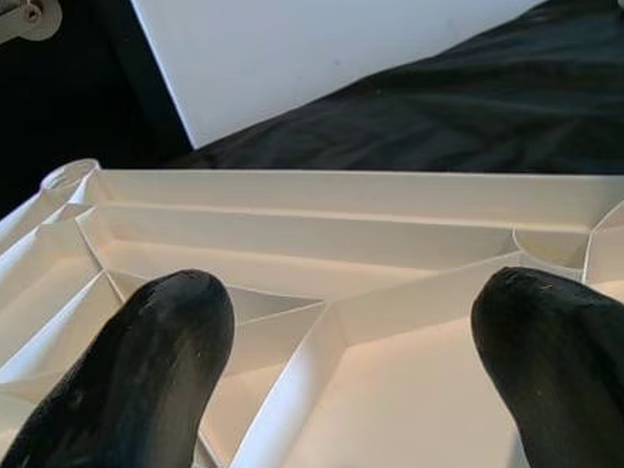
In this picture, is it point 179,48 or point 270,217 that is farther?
point 179,48

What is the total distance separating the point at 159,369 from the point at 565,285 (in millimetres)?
59

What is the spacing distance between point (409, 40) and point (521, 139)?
0.263m

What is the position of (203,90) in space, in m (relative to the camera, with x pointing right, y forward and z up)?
(-0.112, 0.602, 0.148)

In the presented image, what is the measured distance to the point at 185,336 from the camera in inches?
3.11

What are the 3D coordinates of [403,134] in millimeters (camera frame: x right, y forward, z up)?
(83, 527, 90)

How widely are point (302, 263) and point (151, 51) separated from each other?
14.12 inches

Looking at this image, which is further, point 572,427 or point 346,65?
point 346,65

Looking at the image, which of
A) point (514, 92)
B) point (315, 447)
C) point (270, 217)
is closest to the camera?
point (315, 447)

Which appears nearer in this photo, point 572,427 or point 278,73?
point 572,427

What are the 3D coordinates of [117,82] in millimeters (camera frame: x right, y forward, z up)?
(-204, 607, 158)

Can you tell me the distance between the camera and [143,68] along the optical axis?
58.0 centimetres

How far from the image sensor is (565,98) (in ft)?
1.582

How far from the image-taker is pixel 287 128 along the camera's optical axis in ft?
2.028

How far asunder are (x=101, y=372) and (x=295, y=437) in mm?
182

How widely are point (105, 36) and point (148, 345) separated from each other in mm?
586

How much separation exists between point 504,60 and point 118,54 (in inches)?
15.21

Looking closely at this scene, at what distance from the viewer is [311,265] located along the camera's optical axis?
0.314m

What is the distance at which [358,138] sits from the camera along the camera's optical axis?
554mm

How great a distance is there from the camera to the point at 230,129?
0.625 meters

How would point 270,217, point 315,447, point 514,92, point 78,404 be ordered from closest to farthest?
point 78,404
point 315,447
point 270,217
point 514,92

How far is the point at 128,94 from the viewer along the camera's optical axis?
0.610 meters

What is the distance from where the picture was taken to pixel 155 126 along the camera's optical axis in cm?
60.2
